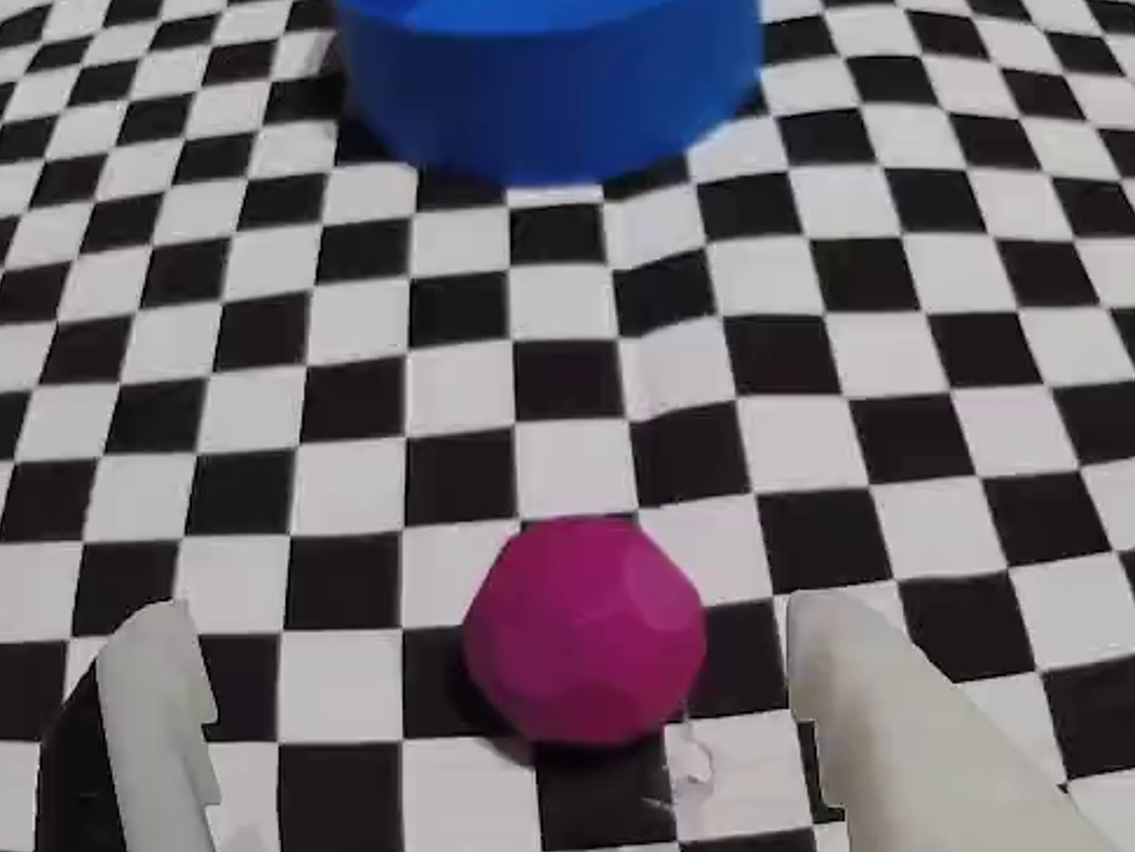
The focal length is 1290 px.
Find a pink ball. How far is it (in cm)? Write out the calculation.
Pixel: (581, 623)
Edges: (501, 552), (667, 717)
Span in the image = √((667 − 501)² + (717 − 552)²) = 234 px
Real span ≈ 3.2 cm
Depth = focal length × real span ÷ span in the image = 1290 × 3.2 ÷ 234 = 17.6 cm
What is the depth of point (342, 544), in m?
0.211
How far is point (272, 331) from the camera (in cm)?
24.3
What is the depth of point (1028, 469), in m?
0.222
